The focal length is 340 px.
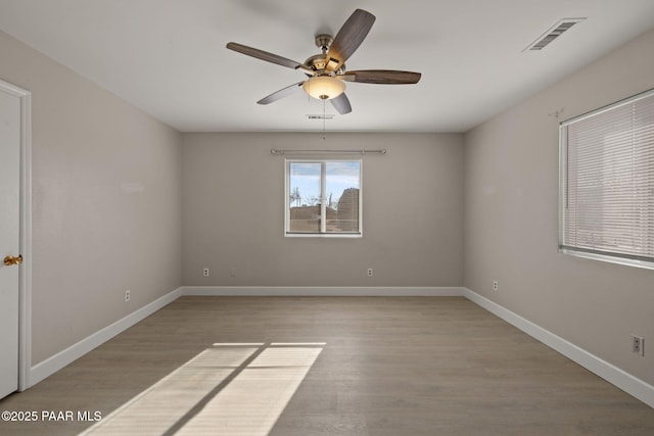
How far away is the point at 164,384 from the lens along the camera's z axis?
249cm

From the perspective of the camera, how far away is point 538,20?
6.95ft

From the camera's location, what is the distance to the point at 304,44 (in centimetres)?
244

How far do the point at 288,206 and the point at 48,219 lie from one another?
9.93 ft

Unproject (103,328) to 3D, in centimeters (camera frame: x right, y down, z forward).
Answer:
(-214, 106, 327)

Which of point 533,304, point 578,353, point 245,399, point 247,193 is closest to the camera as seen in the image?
point 245,399

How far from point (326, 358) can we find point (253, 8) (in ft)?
8.68

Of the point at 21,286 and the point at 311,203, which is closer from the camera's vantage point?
the point at 21,286

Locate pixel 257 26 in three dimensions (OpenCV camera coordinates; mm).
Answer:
(-452, -1240, 2203)

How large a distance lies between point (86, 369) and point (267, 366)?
1.42m

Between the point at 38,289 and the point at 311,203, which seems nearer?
the point at 38,289

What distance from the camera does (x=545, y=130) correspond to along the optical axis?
10.8 ft

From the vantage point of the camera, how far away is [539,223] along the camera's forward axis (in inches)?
133

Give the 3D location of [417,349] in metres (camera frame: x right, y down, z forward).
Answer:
(0.83, 1.21, 3.14)

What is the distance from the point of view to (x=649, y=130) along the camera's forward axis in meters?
2.28

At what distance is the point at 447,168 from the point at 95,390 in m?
4.81

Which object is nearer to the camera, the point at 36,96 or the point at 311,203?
the point at 36,96

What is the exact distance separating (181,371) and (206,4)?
8.52ft

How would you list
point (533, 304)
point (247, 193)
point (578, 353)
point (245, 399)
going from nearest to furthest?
1. point (245, 399)
2. point (578, 353)
3. point (533, 304)
4. point (247, 193)

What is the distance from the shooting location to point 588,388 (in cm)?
243

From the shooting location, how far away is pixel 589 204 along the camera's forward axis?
9.16 ft

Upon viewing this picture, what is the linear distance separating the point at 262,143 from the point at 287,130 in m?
0.45

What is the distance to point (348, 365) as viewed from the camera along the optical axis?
2.81 m
